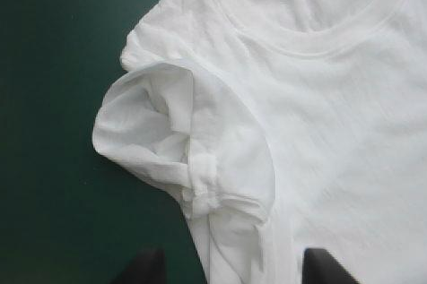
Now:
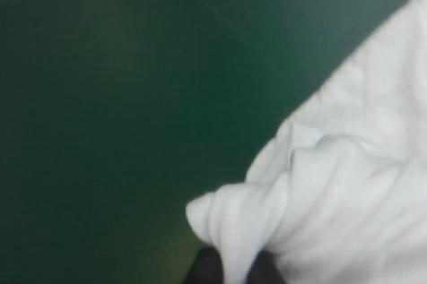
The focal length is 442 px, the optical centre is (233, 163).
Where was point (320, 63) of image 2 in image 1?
[145, 6]
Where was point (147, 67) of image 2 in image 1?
[43, 6]
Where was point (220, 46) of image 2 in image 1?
out of view
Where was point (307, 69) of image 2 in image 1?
[138, 9]
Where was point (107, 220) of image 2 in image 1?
[11, 96]
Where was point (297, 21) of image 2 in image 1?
out of view
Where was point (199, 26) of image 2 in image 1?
out of view
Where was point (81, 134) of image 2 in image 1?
out of view
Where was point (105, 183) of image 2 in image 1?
[10, 73]
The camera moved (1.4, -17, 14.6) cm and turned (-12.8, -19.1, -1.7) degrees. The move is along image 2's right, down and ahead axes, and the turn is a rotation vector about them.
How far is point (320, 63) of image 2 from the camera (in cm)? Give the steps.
Match in image 1: (145, 6)
Lens distortion: small
Without the rotation = (145, 6) rotated by (12.8, 19.1, 1.7) degrees = (300, -116)
Disparity in y = -116 - 63 = -179 px
Pixels from centre = -116 - 163 = -279 px
Depth = (focal length * move down - pixels from centre * move ahead) / disparity = (442 * (-17) - (-279) * 14.6) / (-179) = (-7514 - (-4073.4)) / (-179) = -3440.6 / (-179) = 19.2 cm
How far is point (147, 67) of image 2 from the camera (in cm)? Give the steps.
Match in image 1: (43, 6)
Lens distortion: small
Without the rotation = (43, 6) rotated by (12.8, 19.1, 1.7) degrees = (196, -102)
Disparity in y = -102 - 67 = -169 px
Pixels from centre = -102 - 163 = -265 px
Depth = (focal length * move down - pixels from centre * move ahead) / disparity = (442 * (-17) - (-265) * 14.6) / (-169) = (-7514 - (-3869)) / (-169) = -3645 / (-169) = 21.6 cm
